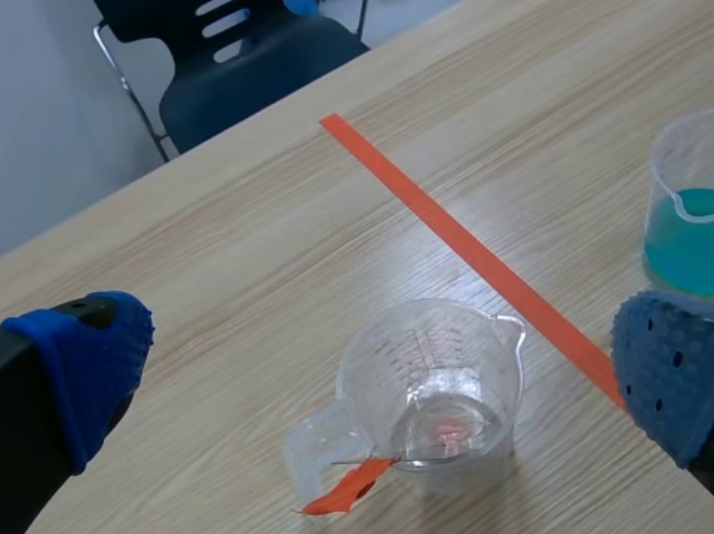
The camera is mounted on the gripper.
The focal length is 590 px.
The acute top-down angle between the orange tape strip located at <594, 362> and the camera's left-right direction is 58°.
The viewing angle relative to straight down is 40°.
